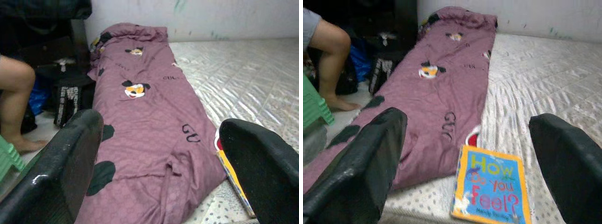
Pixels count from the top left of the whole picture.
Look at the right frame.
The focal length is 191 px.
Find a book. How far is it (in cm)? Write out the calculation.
Location: (490, 190)
Endpoints: (456, 181), (527, 192)
Span in the image = sqrt((527 - 456)^2 + (192 - 181)^2) = 72 px
Actual span ≈ 16.6 cm
Depth = focal length * actual span / span in the image = 191 * 16.6 / 72 = 44.0 cm
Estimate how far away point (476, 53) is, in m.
1.010
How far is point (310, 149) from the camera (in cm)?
96.6
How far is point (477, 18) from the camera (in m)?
1.300
